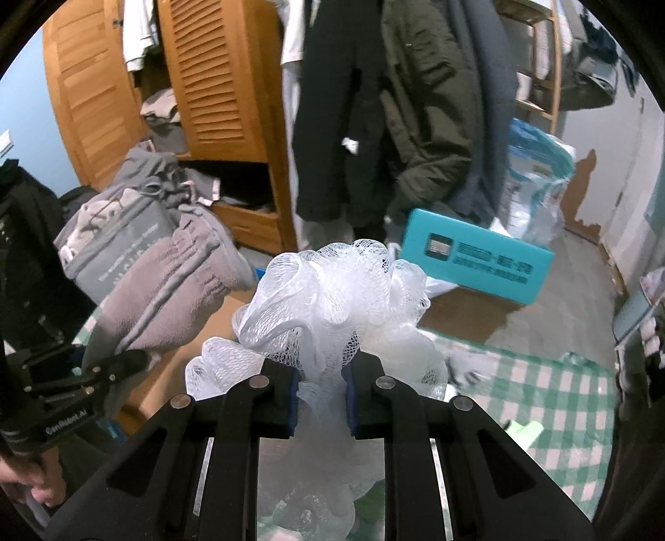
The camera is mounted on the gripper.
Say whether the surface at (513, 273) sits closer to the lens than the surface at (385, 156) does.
yes

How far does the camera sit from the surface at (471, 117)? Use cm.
32.1

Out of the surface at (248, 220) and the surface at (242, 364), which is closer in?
surface at (242, 364)

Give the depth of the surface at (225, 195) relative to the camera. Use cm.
101.5

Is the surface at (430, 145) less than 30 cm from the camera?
no

